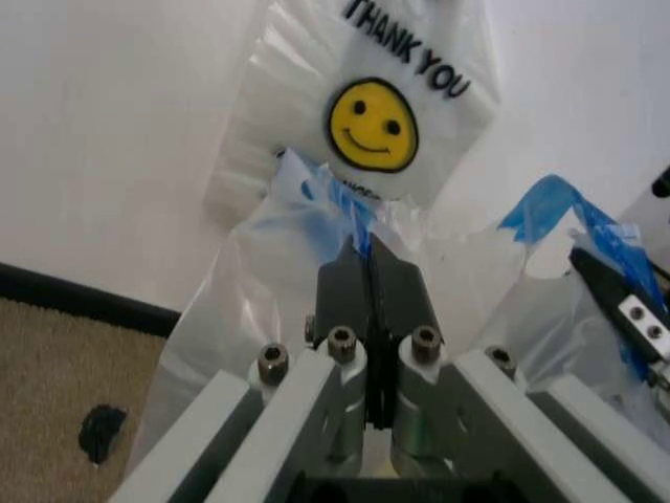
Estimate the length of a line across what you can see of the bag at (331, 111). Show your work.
True span ≈ 33.0 cm
Opposite edges: (231, 111), (493, 111)
Span in the image = 493 - 231 = 262 px
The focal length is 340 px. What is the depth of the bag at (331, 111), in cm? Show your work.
Depth = focal length * true span / span in the image = 340 * 33.0 / 262 = 42.8 cm
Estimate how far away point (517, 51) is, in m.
0.42
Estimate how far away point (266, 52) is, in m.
0.35
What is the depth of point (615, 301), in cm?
20.6
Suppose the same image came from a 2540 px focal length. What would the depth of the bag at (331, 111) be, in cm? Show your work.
Depth = focal length * true span / span in the image = 2540 * 33.0 / 262 = 319.9 cm
